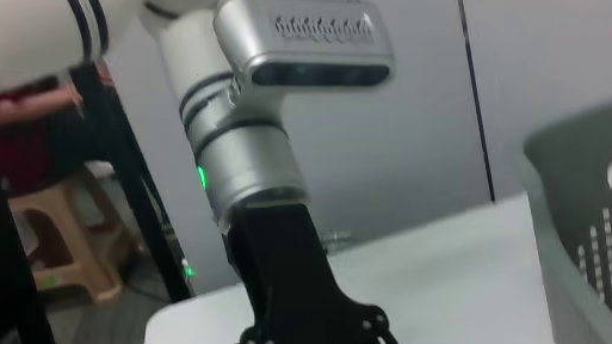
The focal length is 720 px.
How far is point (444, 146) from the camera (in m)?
0.86
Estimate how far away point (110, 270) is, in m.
2.42
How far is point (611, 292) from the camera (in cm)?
49.6
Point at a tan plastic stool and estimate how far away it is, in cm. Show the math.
Position in the image: (80, 253)
Endpoints: (52, 186), (102, 300)
Apparent size = sqrt((102 - 52)^2 + (300 - 186)^2) = 124 px
Physical size: about 40.7 cm
Depth = focal length * physical size / apparent size = 720 * 40.7 / 124 = 236.3 cm
